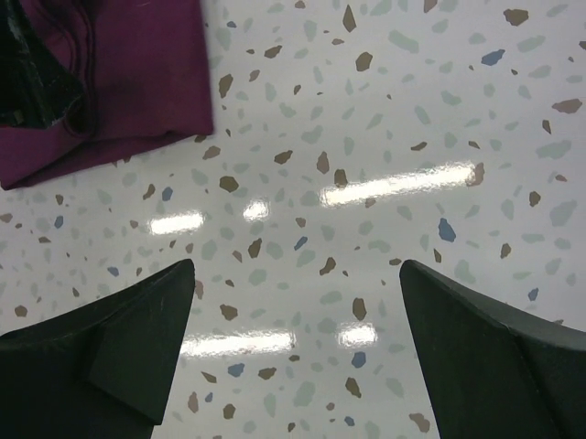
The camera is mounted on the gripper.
Please say whether the cloth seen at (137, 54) lies to the right of the robot's hand.

No

Tell me how much farther the gripper must advance to line up with the cloth. Measure in meters. Round it. Reply in plain English.

Along the tool axis, the cloth sits beyond the tool tip by 0.28 meters.

